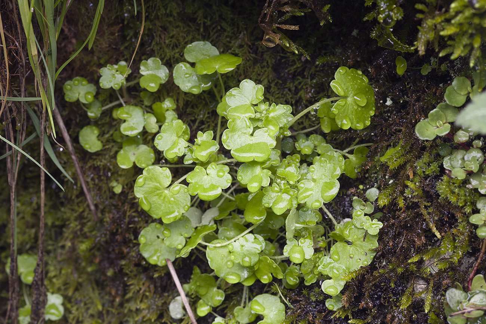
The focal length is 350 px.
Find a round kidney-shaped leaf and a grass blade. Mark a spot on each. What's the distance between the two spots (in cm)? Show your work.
Round kidney-shaped leaf: pixel (353, 99), depth ≈ 11.1 cm
Grass blade: pixel (46, 143), depth ≈ 12.7 cm
Difference in the image plane ≈ 10.7 cm
Depth difference = 12.7 − 11.1 = 1.6 cm
Total distance = √(difference in the image plane² + depth difference²) = √(10.7² + 1.6²) = 10.8 cm
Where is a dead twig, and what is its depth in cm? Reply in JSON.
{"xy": [74, 161], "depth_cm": 14.4}
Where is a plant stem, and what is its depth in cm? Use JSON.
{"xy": [233, 239], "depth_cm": 11.4}
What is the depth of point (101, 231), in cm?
15.3
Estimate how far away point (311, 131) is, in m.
0.129
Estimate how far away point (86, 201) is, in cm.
15.6
